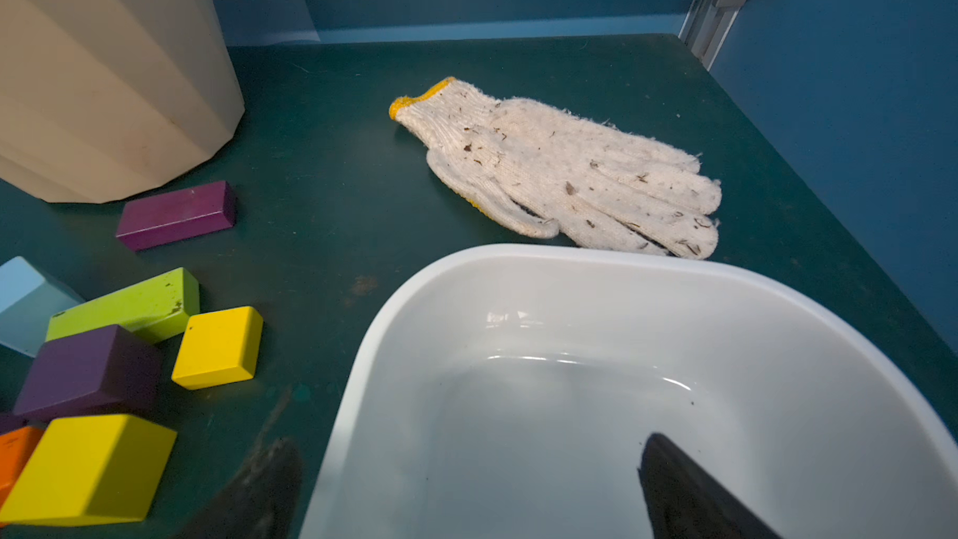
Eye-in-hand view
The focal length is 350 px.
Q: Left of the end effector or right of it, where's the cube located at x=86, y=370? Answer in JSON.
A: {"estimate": "left"}
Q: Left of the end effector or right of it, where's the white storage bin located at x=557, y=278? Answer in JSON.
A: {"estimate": "right"}
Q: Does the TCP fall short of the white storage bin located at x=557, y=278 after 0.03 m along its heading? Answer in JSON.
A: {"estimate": true}
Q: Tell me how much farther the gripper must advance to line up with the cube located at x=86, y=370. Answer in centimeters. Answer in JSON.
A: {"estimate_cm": 4.6}
